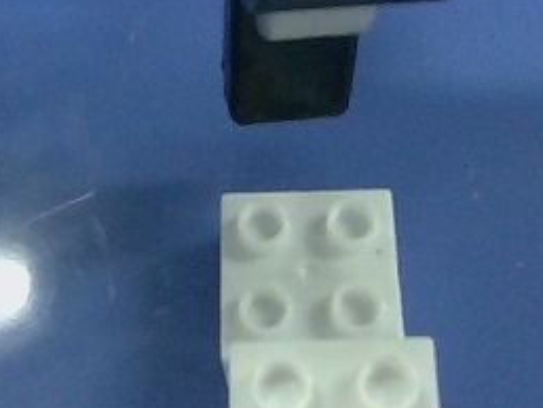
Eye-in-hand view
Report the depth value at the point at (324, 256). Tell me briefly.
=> The camera is 176 millimetres from the point at (324, 256).
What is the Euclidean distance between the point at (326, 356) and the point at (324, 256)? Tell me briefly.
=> Best guess: 24 millimetres.
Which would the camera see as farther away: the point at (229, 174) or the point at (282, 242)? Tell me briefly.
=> Probably the point at (229, 174).
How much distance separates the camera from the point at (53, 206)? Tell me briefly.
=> 205 millimetres or so.
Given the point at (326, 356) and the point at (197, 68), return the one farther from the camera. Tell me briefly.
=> The point at (197, 68), by depth.
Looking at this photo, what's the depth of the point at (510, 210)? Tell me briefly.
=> The depth is 202 millimetres.
